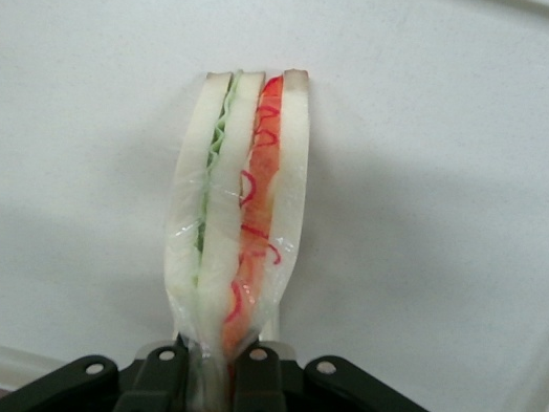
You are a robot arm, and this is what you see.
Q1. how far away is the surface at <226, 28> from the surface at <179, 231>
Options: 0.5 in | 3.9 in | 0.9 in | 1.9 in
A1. 3.9 in

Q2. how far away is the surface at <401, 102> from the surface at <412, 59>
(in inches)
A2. 0.8 in.

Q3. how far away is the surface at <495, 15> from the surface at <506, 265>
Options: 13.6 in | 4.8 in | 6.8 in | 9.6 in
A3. 4.8 in

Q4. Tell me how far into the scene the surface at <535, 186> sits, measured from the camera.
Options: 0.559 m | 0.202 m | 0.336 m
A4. 0.202 m

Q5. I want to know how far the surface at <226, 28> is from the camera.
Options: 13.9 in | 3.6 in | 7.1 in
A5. 7.1 in

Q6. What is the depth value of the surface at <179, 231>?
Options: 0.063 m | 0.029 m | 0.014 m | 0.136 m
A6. 0.136 m

